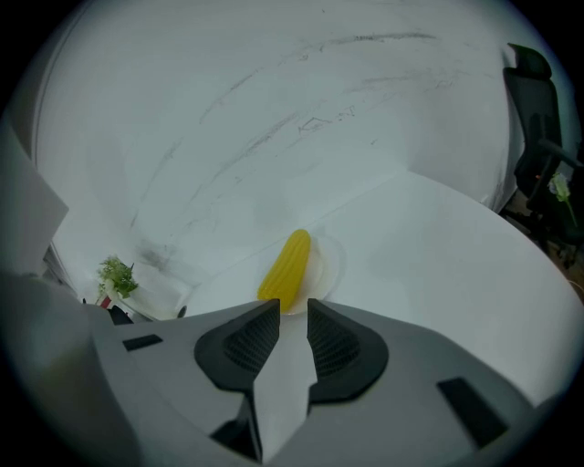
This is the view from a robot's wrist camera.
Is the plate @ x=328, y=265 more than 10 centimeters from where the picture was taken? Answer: yes
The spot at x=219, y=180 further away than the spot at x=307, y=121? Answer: yes
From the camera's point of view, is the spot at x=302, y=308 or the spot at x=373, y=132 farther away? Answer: the spot at x=373, y=132
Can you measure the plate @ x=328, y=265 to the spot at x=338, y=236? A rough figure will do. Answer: 6 centimeters
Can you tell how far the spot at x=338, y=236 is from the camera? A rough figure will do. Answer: 25 centimeters
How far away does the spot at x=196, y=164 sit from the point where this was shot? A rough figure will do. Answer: 23 centimeters
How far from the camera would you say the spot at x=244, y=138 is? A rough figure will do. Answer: 22 centimeters
